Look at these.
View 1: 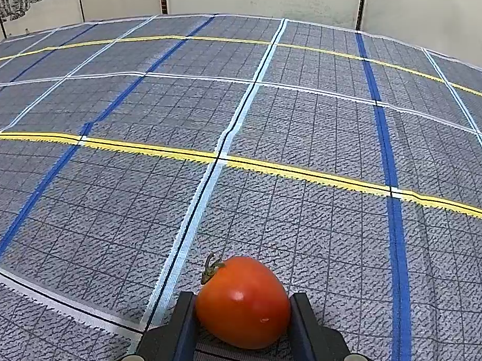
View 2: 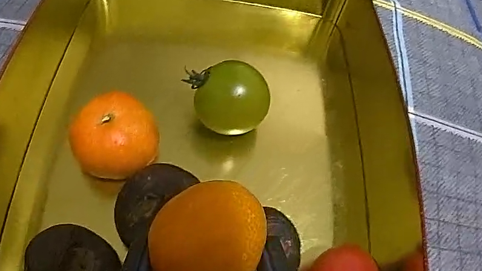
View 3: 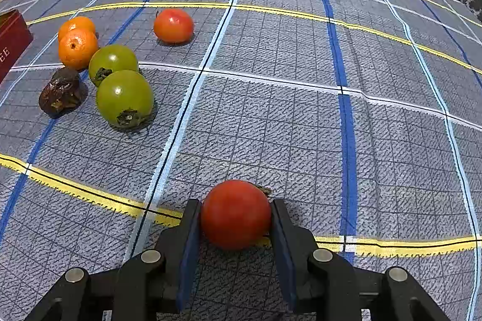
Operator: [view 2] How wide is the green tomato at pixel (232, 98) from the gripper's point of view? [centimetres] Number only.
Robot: 3.7
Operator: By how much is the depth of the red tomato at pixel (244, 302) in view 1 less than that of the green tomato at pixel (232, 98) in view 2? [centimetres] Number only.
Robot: 6.6
